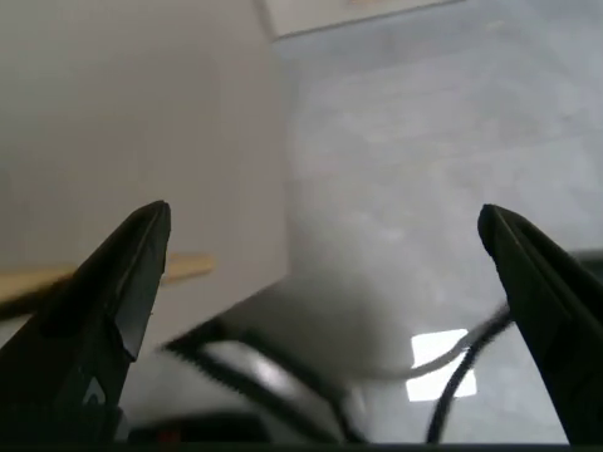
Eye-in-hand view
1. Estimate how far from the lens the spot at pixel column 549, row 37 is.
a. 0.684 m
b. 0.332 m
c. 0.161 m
a.
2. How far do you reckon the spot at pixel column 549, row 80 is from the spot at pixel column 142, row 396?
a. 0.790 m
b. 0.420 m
a.
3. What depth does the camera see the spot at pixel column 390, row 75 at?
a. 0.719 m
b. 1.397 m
a.
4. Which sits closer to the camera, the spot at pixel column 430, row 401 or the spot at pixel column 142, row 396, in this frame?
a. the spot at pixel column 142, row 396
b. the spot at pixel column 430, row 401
a.
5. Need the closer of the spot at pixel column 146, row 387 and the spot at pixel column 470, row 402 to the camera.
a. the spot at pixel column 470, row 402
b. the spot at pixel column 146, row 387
b.
